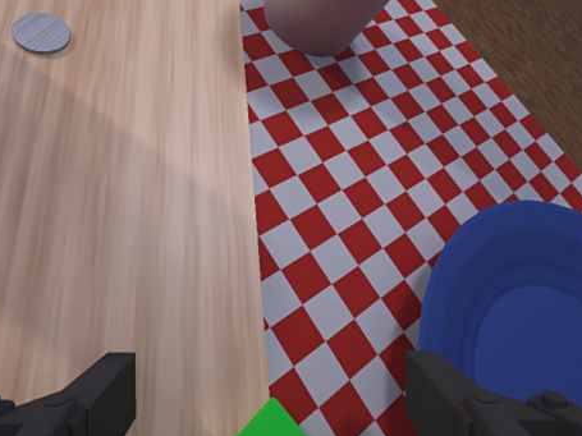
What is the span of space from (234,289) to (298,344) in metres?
0.031

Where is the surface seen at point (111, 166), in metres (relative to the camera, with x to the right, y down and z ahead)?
(-0.071, -0.020, 0.148)

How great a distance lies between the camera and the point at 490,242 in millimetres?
182

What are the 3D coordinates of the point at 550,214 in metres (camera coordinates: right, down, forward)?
(0.125, -0.002, 0.198)

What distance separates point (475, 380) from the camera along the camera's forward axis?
16.6 centimetres

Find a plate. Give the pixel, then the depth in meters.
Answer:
(557, 315), 0.195 meters

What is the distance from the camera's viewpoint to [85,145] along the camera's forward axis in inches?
5.79

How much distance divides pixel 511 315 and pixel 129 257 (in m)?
0.166

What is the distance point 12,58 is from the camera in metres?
0.149

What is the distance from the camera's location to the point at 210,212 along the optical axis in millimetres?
155

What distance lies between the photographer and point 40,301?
124 mm

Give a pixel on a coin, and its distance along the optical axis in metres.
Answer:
[41, 33], 0.155 metres

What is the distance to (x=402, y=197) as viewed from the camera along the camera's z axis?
0.637 feet

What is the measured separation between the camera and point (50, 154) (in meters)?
0.141
